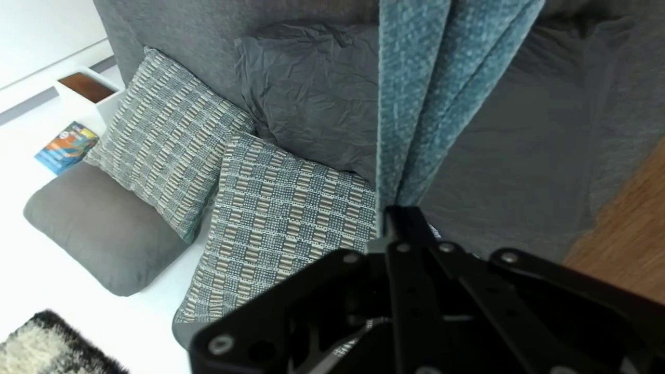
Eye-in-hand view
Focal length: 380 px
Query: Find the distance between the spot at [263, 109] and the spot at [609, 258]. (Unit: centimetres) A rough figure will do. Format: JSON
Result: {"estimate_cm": 126}
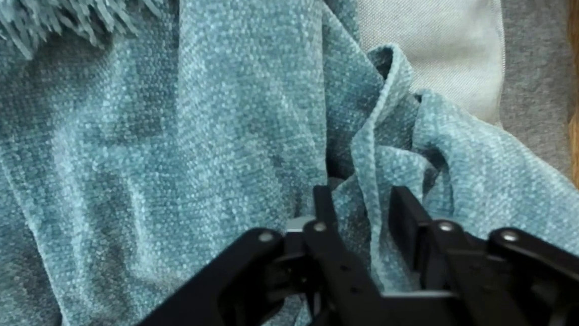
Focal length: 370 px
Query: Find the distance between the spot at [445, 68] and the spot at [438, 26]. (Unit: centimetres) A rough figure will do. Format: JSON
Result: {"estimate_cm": 3}
